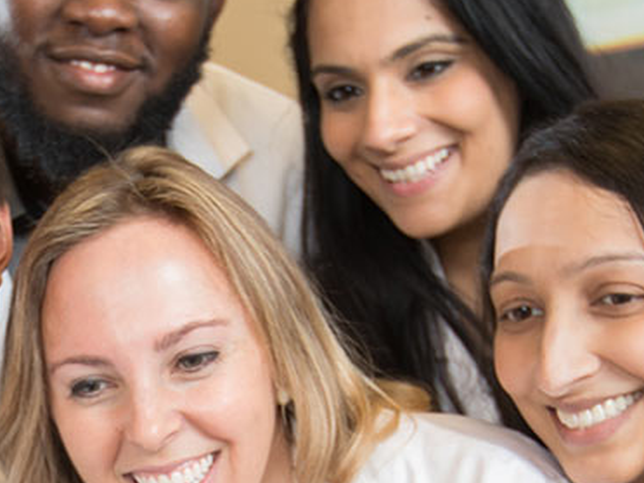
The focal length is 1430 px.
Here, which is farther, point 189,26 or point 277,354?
point 189,26

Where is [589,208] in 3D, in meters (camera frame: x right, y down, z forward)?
(0.31, -0.04, 1.76)

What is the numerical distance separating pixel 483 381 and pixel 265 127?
0.90 metres

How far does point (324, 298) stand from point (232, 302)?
707mm

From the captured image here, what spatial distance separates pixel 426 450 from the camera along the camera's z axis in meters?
1.84

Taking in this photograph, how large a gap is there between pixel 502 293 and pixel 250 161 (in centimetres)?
119

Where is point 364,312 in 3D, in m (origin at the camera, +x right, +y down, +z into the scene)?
(0.06, 0.12, 2.45)

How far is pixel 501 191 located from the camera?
6.20 feet

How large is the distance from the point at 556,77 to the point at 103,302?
0.94m

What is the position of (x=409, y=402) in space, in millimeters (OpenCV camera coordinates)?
(112, 222, 1985)

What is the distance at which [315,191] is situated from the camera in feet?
8.45

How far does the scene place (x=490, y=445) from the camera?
1818mm

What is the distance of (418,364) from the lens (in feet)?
7.85

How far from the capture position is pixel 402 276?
2.46m

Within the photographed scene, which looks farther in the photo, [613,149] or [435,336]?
[435,336]

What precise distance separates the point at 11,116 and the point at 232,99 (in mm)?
597

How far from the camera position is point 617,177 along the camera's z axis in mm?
1748

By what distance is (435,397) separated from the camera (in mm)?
2371

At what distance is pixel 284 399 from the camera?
1.82m

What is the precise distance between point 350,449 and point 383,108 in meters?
0.63
